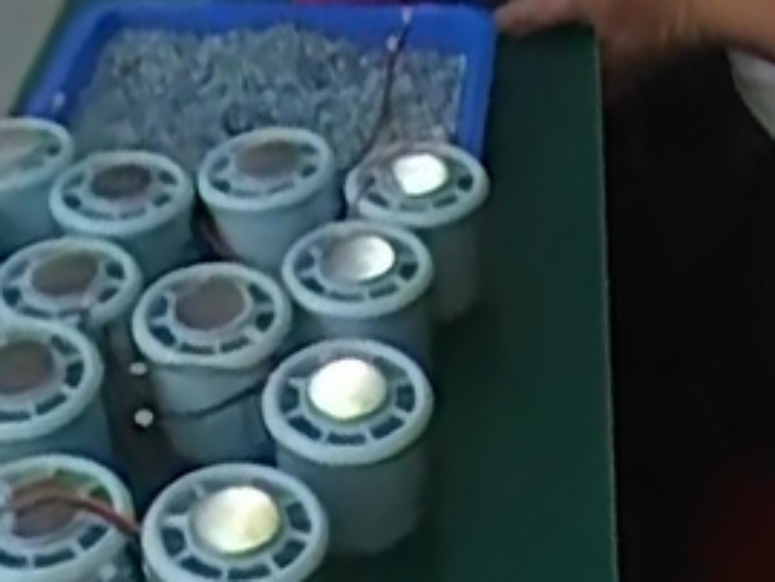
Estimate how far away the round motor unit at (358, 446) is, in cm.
56.8
